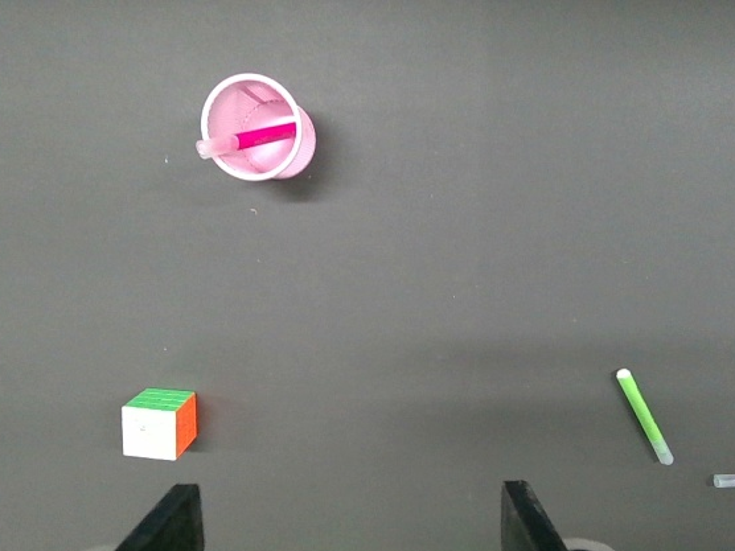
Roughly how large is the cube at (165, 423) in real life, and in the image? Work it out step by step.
True size: about 8.0 cm
Edges: (122, 423), (196, 423)
Size in the image = 196 - 122 = 74 px
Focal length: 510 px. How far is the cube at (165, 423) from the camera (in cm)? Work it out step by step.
Depth = focal length * true size / size in the image = 510 * 8.0 / 74 = 55.1 cm
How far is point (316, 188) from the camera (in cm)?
55.8
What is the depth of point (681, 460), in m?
0.615
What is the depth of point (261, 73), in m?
0.533
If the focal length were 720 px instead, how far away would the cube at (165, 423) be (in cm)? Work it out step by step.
Depth = focal length * true size / size in the image = 720 * 8.0 / 74 = 77.8 cm
